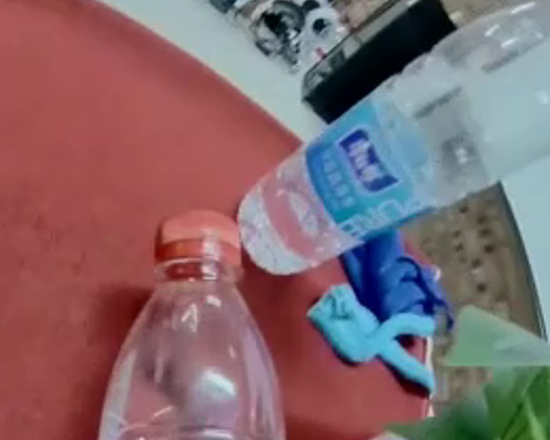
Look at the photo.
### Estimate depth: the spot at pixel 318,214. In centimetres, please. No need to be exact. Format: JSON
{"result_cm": 17}

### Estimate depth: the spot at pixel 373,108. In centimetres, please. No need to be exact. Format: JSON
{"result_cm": 15}

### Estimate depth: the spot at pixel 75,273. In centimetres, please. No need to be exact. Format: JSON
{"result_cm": 13}

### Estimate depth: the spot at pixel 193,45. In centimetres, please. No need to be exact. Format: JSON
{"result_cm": 184}

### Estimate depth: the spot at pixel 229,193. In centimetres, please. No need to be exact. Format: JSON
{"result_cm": 23}

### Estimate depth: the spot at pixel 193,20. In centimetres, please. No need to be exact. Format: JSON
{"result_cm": 200}

